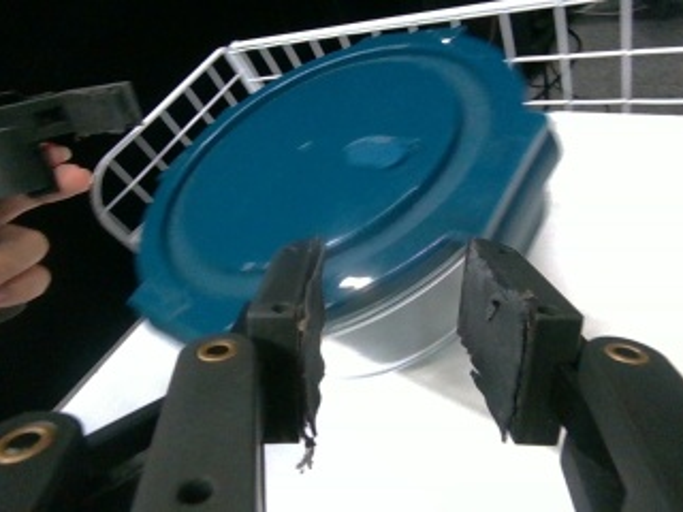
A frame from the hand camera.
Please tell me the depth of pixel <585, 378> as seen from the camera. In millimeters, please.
I'd estimate 66 mm.
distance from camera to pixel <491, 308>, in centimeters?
Estimated at 8.4 cm.
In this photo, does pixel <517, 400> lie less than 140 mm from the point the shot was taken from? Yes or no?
yes
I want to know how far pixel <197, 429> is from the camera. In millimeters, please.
I'd say 57 mm.
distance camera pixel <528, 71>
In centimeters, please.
Roughly 162.2 cm from the viewpoint.
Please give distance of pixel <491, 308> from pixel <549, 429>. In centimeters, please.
Close to 2.2 cm.
